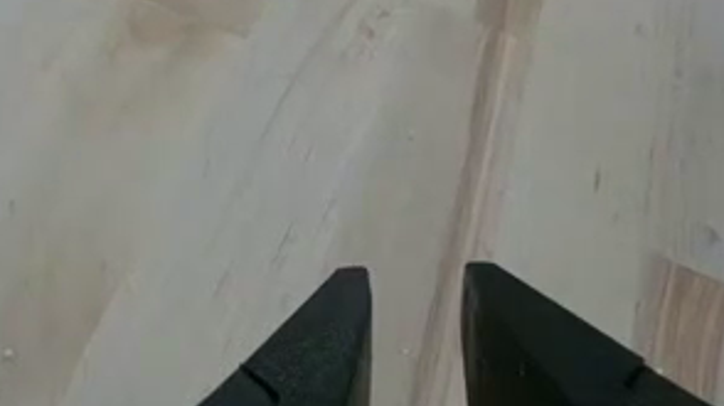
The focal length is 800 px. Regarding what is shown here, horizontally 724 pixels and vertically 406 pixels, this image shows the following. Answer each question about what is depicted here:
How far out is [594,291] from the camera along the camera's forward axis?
0.744 feet

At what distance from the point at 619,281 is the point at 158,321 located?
129mm

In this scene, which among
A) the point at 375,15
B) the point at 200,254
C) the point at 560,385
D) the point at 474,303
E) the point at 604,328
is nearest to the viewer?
the point at 560,385

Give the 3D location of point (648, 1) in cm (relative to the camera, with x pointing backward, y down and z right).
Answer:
(-30.1, -7.7, 10.9)

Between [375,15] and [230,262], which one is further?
[375,15]

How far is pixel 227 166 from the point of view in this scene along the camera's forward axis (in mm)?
214

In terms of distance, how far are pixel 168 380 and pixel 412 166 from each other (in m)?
0.091

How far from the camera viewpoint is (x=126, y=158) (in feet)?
0.676

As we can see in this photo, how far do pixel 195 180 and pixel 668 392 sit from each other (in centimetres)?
15.7

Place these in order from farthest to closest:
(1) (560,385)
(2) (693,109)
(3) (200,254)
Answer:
(2) (693,109) → (3) (200,254) → (1) (560,385)

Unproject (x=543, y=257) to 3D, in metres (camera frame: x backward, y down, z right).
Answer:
(-0.228, 0.015, 0.051)

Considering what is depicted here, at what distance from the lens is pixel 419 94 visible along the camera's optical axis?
9.66 inches

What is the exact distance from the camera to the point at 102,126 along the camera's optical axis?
0.685ft

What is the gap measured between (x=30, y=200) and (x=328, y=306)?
0.128m

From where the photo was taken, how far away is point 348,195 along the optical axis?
21.9cm

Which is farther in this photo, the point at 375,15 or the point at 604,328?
the point at 375,15

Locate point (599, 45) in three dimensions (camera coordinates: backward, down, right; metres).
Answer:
(-0.280, -0.056, 0.084)

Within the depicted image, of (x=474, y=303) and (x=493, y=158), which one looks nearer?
(x=474, y=303)

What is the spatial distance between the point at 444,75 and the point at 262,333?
10.6cm

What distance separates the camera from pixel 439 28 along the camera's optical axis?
26.2 cm

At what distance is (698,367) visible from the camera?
0.224 meters

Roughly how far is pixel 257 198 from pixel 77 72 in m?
0.061

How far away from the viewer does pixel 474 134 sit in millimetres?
243
